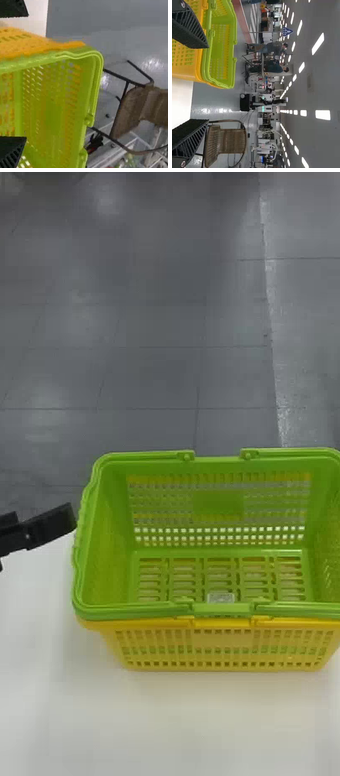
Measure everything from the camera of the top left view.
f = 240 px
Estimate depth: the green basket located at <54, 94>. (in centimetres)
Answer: Looks like 44.0 centimetres.
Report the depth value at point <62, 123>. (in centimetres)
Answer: Looks like 45.0 centimetres.
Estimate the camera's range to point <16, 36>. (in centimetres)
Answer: Estimated at 39.6 centimetres.
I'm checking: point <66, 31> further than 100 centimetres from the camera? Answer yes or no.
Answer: yes
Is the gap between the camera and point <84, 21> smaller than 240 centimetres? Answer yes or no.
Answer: yes
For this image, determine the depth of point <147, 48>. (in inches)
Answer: Roughly 88.5 inches.
